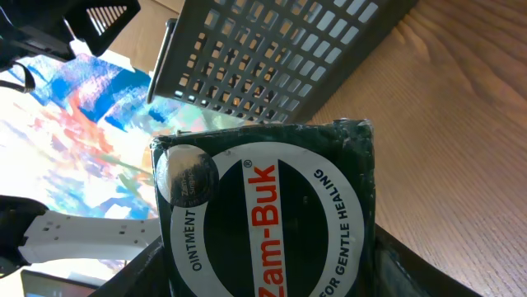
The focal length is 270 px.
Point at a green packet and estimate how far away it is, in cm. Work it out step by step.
Position in the image: (266, 186)
Endpoints: (159, 212), (374, 207)
Apparent span = √((374 − 159)² + (212 − 207)²) = 215 px
Actual span ≈ 5.7 cm
Distance from the camera = focal length × actual span / apparent span = 270 × 5.7 / 215 = 7.2 cm
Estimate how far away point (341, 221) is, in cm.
7.1
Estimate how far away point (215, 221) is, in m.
0.071
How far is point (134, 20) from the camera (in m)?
0.738
